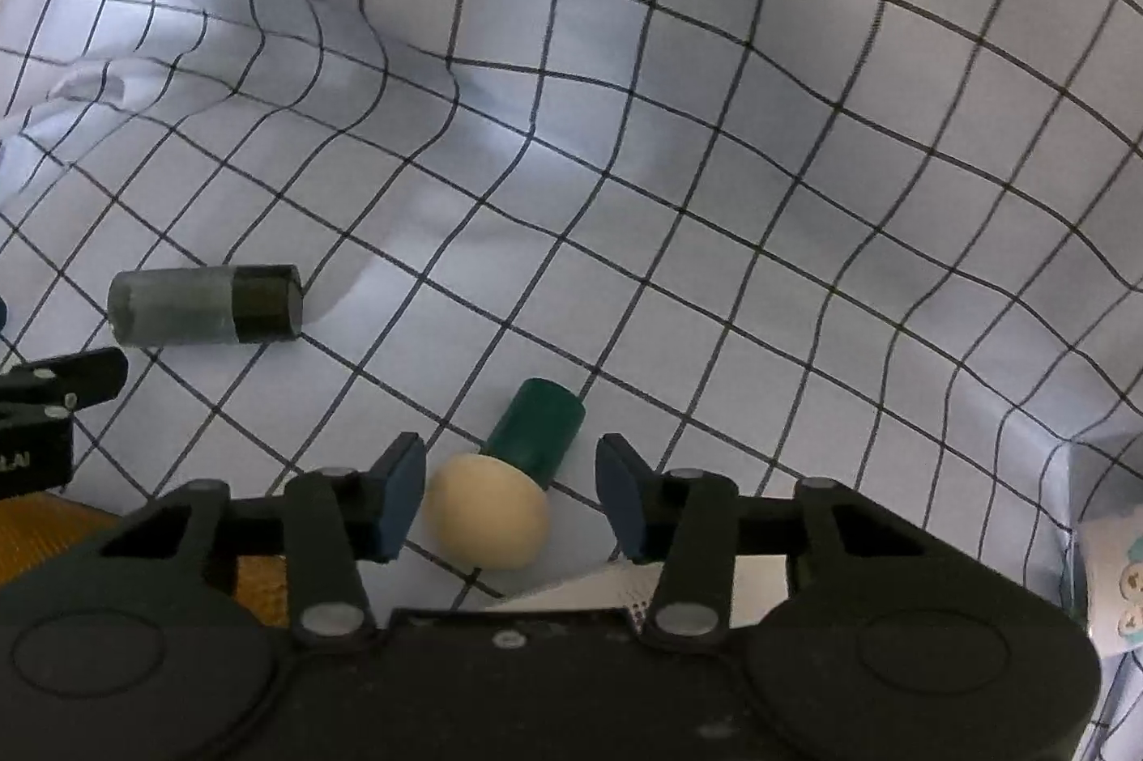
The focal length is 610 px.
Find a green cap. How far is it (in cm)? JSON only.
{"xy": [536, 428], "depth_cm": 16.6}
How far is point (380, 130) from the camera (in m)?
0.218
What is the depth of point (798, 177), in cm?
16.4
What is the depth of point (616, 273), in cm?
21.0
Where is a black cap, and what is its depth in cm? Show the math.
Position in the image: (266, 303)
Edges: (267, 265), (267, 341)
Apparent span = 341 - 265 = 76 px
Real span ~ 2.3 cm
Depth = focal length * real span / apparent span = 610 * 2.3 / 76 = 18.5 cm
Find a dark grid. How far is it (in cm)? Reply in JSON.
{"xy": [742, 90], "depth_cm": 15.3}
